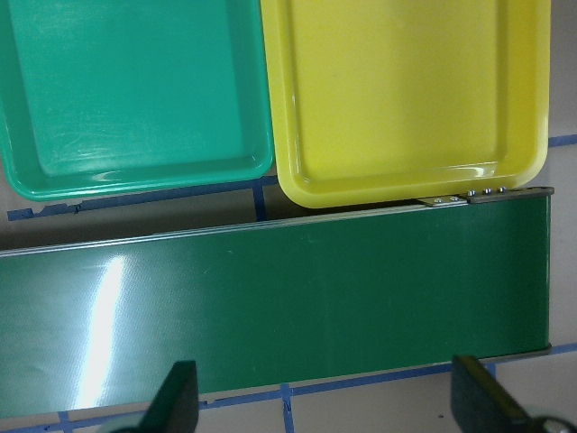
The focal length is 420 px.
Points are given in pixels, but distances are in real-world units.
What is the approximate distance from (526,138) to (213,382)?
37.9 centimetres

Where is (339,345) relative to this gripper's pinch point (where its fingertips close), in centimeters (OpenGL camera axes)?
(3.3, -6.0, -22.2)

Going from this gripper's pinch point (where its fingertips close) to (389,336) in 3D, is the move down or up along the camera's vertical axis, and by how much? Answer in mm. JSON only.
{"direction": "down", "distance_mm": 52}

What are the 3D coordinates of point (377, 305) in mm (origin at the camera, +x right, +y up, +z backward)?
(78, -80, -378)

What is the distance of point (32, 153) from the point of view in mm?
397

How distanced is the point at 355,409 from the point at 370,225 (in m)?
0.241

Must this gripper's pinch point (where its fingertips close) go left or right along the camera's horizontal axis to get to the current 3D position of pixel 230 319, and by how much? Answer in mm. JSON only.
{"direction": "left", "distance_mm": 65}

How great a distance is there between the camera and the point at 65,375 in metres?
0.372

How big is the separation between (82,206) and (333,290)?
0.260 m

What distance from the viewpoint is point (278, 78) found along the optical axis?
1.235 ft

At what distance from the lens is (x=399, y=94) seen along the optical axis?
413 mm

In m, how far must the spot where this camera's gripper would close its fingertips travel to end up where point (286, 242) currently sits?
0.206

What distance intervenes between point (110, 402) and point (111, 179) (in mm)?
206

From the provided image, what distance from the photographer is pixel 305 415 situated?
1.562 ft

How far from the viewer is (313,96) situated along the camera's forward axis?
408mm

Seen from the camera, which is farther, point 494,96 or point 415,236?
point 494,96

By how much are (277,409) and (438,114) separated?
363 mm

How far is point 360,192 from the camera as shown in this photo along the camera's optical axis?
0.399 metres

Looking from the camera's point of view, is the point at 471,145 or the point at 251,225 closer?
the point at 251,225

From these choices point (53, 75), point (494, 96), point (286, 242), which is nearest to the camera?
point (286, 242)

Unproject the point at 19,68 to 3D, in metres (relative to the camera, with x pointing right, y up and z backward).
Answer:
(-0.251, 0.137, -0.385)

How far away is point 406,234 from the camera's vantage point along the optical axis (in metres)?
0.368

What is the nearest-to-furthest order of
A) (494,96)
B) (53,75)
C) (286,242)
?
(286,242), (53,75), (494,96)

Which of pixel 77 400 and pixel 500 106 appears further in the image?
pixel 500 106

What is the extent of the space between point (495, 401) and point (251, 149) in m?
0.333

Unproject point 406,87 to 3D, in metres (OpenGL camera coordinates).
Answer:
(0.114, 0.127, -0.412)

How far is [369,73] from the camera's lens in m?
0.408
